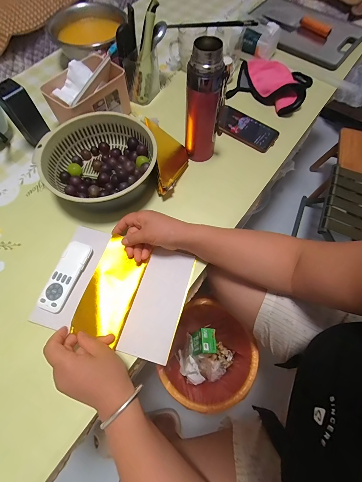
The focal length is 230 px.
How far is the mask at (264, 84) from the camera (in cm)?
61.2
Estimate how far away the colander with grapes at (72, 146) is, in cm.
48.0
